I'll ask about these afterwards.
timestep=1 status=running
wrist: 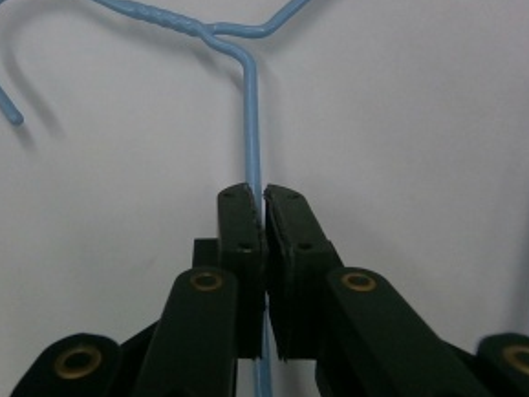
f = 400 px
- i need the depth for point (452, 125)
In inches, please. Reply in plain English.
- Around 5.2 in.
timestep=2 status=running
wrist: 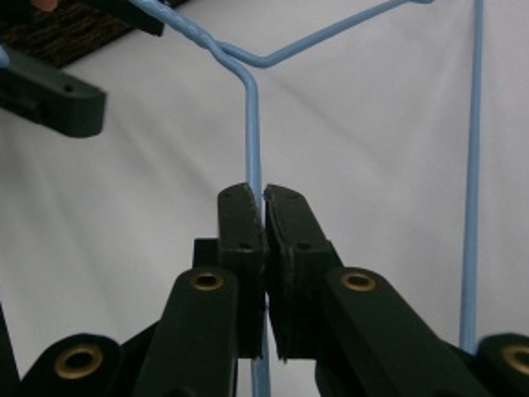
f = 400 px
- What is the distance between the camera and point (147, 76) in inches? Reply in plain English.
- 10.9 in or so.
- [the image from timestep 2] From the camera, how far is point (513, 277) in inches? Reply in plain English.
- Depth: 6.8 in.
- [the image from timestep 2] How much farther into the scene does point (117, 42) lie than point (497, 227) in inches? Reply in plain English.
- Depth difference is 4.7 in.
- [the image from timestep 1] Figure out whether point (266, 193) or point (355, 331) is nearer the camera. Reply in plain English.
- Pretty sure it's point (355, 331).
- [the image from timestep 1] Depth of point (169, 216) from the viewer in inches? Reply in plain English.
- 4.7 in.
